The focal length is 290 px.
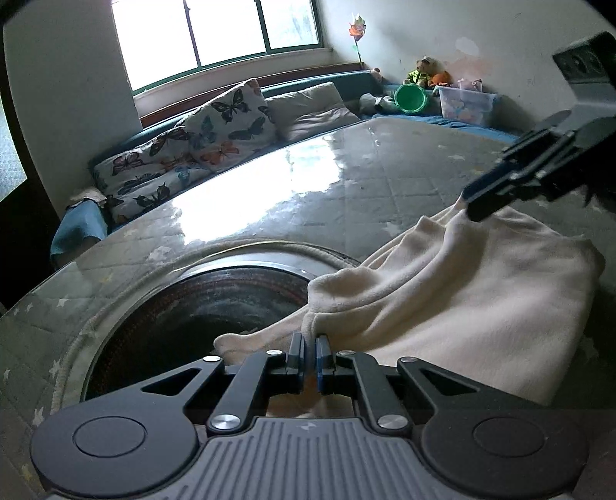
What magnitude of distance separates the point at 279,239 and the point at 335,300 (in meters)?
0.12

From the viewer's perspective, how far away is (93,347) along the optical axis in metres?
0.21

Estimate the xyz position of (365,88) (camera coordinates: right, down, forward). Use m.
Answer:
(0.478, -1.553, 2.055)

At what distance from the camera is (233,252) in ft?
0.92

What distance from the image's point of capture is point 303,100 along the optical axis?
1.73 meters

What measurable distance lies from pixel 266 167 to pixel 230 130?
4.457ft

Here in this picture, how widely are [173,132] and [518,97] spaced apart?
7.364ft

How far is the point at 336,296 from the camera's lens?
18.2 cm

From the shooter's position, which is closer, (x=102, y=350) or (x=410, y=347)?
(x=410, y=347)

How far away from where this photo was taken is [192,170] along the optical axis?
1.42 metres

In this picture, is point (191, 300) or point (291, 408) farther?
point (191, 300)

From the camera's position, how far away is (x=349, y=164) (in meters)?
0.40

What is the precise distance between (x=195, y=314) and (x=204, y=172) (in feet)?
4.73

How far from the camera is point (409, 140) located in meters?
0.46

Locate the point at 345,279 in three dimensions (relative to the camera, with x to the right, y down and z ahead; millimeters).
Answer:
(23, 6, 188)

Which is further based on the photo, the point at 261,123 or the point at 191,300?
the point at 261,123

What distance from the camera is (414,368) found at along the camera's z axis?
3.33 inches

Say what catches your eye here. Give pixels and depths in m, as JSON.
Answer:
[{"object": "cream fleece garment", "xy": [462, 292], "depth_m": 0.164}]
